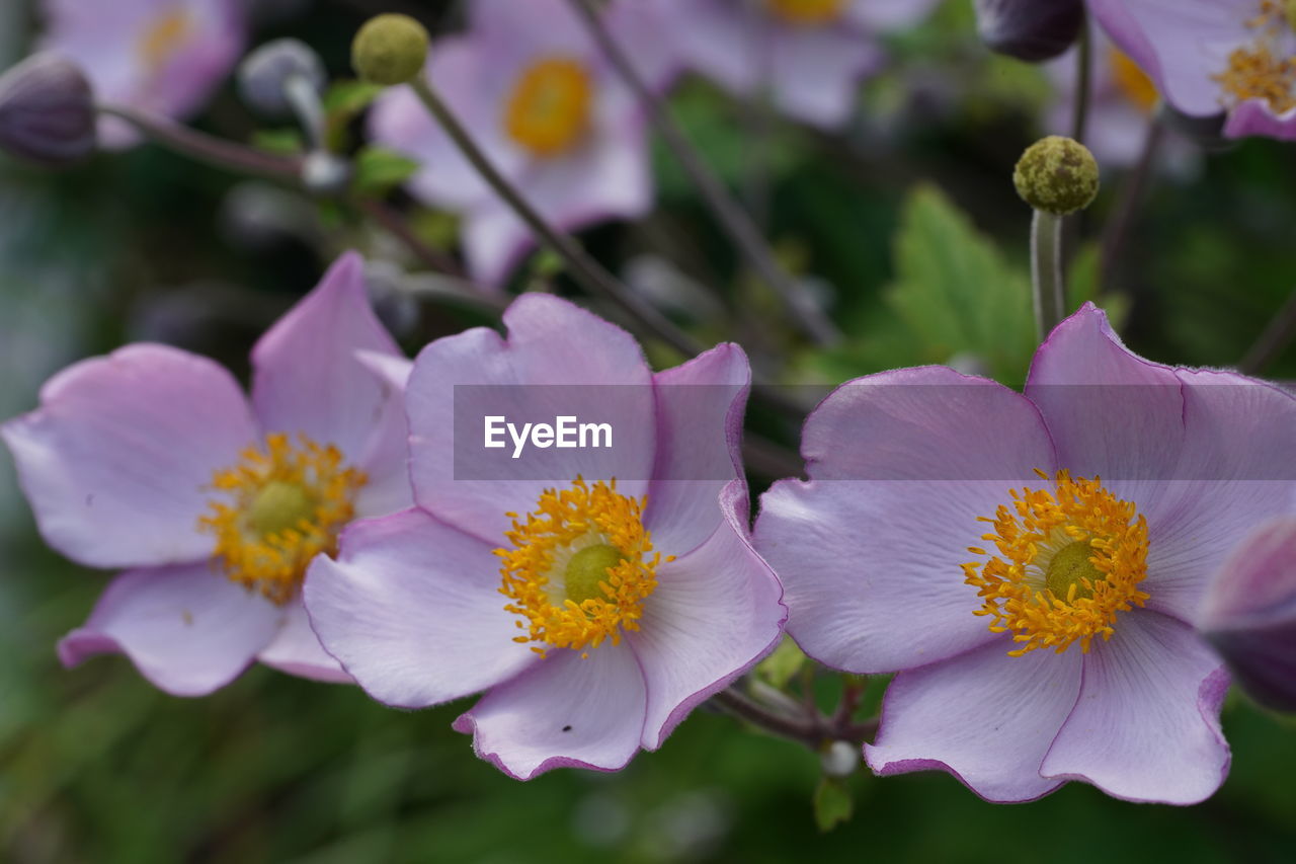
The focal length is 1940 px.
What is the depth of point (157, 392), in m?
0.254
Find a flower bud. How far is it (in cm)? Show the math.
Position in the image: (277, 75)
Opposite edges: (243, 96), (315, 54)
Span in the image = √((315 − 243)² + (96 − 54)²) = 83 px
Physical span ≈ 1.3 cm
Distance from the camera = focal length × physical span / span in the image = 1940 × 1.3 / 83 = 30.4 cm
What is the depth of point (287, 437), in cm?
26.0
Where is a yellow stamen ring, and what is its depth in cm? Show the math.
Position in the image: (1060, 564)
Opposite edges: (990, 629), (1129, 502)
Span in the image = √((1129 − 990)² + (629 − 502)²) = 188 px
Physical span ≈ 2.0 cm
Distance from the camera = focal length × physical span / span in the image = 1940 × 2.0 / 188 = 20.6 cm
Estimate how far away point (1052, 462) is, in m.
0.210
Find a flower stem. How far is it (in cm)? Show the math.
Position in the image: (552, 234)
Opposite edges: (410, 86), (690, 356)
Span in the image = √((690 − 410)² + (356 − 86)²) = 389 px
Physical span ≈ 5.1 cm
Distance from the camera = focal length × physical span / span in the image = 1940 × 5.1 / 389 = 25.4 cm
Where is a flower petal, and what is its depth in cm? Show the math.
Position in the image: (896, 516)
Opposite edges: (820, 660), (966, 378)
Span in the image = √((966 − 820)² + (660 − 378)²) = 318 px
Physical span ≈ 3.4 cm
Distance from the camera = focal length × physical span / span in the image = 1940 × 3.4 / 318 = 20.7 cm
